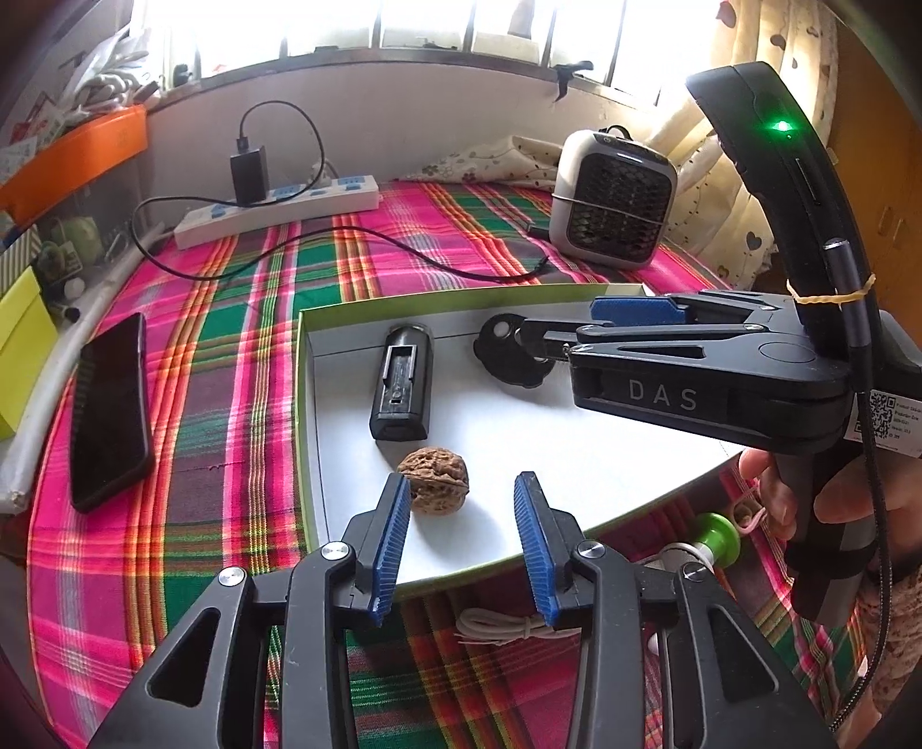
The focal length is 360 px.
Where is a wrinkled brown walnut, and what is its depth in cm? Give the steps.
Position in the image: (437, 474)
Opposite edges: (424, 447), (448, 514)
Size in pixels = sqrt((448 - 424)^2 + (514 - 447)^2) = 71 px
Actual size ≈ 2.8 cm
Depth = focal length * actual size / size in pixels = 360 * 2.8 / 71 = 14.2 cm
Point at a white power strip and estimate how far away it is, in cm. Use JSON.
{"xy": [350, 193], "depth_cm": 34.1}
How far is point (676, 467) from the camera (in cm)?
17.5
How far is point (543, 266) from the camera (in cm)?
30.2
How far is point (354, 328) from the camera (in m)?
0.20
